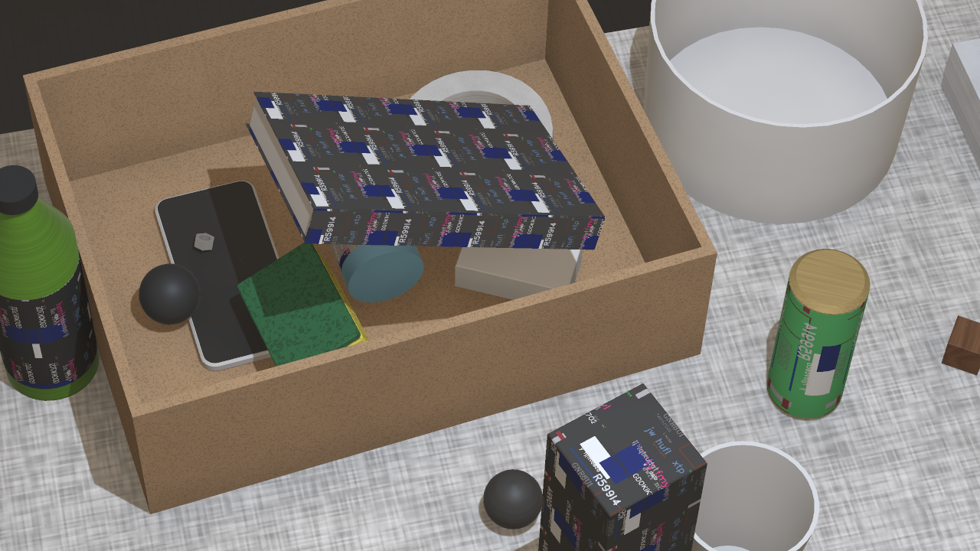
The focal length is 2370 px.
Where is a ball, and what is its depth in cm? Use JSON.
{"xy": [169, 294], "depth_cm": 163.6}
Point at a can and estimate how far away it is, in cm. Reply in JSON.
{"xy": [817, 332], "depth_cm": 155.4}
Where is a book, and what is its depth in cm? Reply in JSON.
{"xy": [421, 173], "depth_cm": 155.0}
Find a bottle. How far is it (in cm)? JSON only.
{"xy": [41, 295], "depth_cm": 154.0}
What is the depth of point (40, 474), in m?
1.60
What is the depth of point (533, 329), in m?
1.57
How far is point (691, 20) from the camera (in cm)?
181.5
